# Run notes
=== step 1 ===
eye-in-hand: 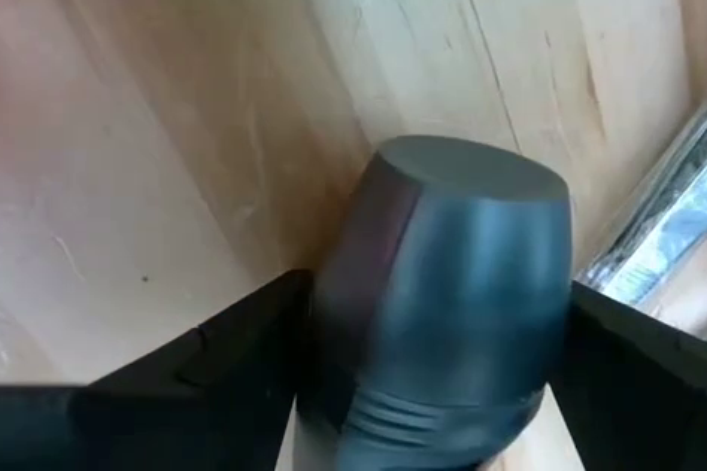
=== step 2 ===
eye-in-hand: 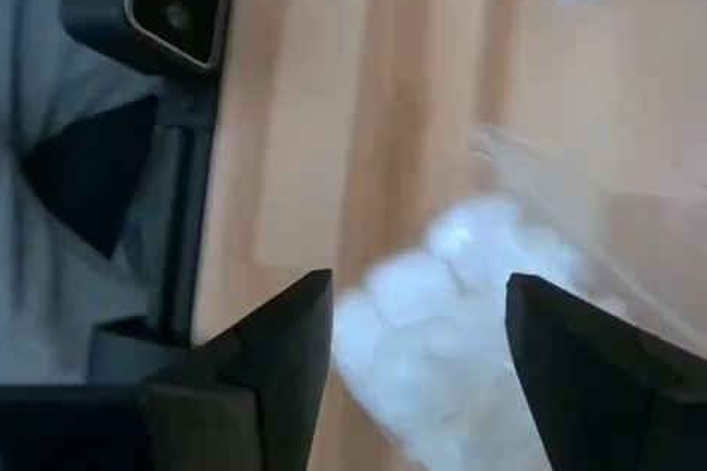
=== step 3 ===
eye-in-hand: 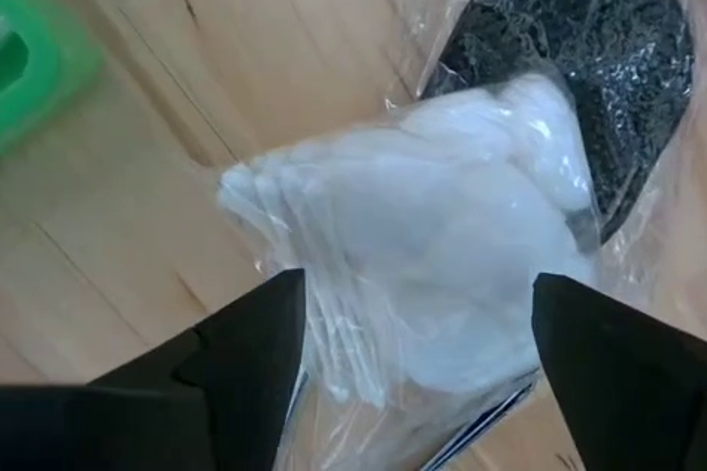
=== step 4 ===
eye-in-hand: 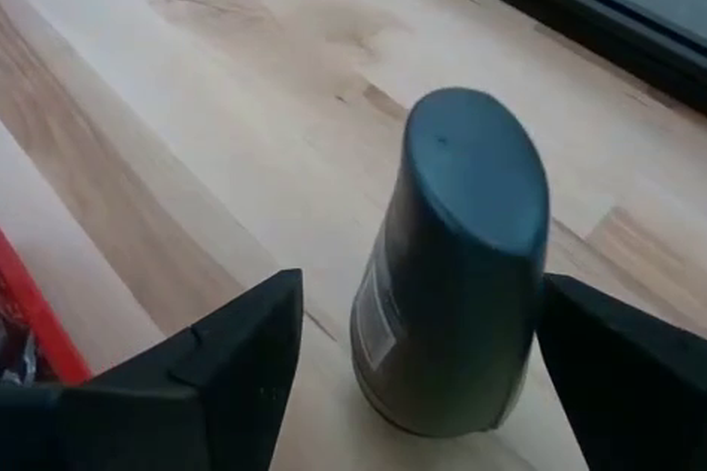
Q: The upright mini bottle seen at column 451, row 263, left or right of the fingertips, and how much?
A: Just about 0.2 cm to the right.
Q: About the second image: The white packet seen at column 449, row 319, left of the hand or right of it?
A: My answer: right.
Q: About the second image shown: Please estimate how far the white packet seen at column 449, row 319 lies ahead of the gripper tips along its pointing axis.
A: 3.6 cm or so.
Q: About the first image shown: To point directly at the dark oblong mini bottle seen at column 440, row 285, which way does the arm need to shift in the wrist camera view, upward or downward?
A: Nudge it up.
